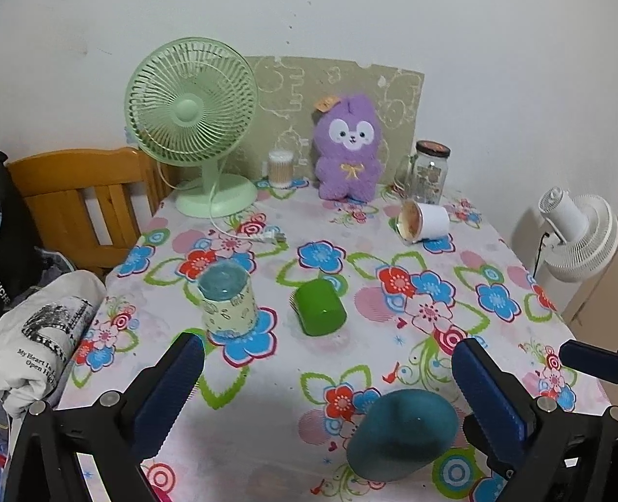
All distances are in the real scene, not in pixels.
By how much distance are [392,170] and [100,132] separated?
73.6 cm

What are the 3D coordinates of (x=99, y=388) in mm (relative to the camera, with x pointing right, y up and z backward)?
(-240, -154, -253)

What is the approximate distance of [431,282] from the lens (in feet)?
1.395

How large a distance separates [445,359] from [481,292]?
0.503 ft

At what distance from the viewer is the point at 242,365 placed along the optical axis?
30.6cm

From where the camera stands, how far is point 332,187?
59.5cm

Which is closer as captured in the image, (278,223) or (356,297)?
(356,297)

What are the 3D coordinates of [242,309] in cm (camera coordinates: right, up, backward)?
(-7.2, -6.2, -31.1)

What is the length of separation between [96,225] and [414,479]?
0.911 m

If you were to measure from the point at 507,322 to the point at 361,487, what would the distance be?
30.4 centimetres

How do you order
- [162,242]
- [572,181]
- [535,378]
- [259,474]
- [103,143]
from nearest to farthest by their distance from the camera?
[259,474] < [535,378] < [162,242] < [103,143] < [572,181]

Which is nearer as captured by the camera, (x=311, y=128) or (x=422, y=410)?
(x=422, y=410)

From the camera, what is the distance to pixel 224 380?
28.9 centimetres

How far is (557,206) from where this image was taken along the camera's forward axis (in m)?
0.578

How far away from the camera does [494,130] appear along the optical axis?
0.627 m

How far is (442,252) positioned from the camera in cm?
48.7

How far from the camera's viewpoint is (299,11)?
46.4cm

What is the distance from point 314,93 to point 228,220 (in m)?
0.323

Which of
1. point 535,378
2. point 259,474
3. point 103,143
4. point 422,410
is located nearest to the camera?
point 422,410

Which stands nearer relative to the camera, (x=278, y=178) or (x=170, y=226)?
(x=170, y=226)

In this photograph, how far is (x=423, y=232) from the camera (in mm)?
472

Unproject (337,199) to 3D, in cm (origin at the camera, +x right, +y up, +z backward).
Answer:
(6.0, 10.8, -61.8)

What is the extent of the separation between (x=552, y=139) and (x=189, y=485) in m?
1.091
